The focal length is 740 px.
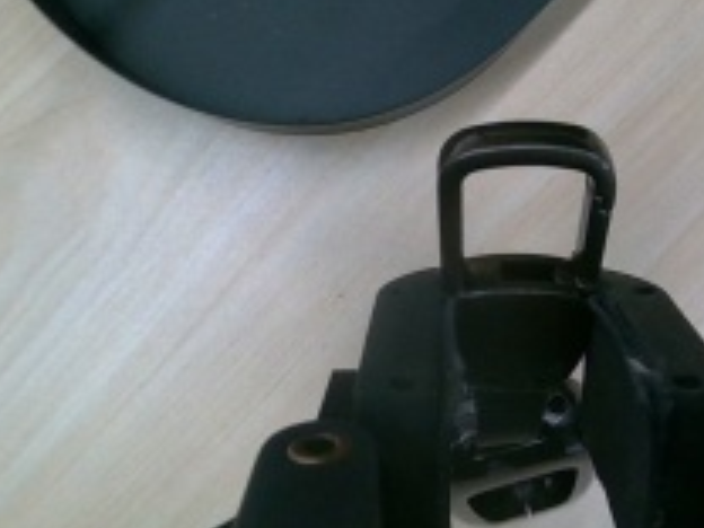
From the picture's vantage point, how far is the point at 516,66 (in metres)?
0.200

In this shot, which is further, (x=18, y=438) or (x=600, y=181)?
(x=18, y=438)

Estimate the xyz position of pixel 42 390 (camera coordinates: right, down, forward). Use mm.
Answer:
(-84, 35, 214)

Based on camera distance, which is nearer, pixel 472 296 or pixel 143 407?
pixel 472 296

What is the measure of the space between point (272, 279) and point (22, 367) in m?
0.072

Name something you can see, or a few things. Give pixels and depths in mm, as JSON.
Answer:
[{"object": "black oval tray", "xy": [289, 15], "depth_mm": 202}, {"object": "black key fob", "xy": [526, 198], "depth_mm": 203}]

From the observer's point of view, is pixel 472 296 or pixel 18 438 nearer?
pixel 472 296

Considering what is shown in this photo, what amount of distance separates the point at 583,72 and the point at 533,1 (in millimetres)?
24

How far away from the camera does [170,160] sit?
0.207 m

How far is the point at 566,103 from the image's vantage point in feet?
0.657

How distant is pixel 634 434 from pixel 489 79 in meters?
0.143

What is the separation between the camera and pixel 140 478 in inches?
8.44

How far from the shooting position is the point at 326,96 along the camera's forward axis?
0.203 meters

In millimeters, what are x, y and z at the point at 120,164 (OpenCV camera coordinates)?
(-61, -27, 207)

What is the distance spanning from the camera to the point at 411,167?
0.668ft

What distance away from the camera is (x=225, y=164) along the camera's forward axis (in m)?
0.206

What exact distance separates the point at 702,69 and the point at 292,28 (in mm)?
114

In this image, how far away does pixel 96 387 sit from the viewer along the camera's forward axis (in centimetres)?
21.3
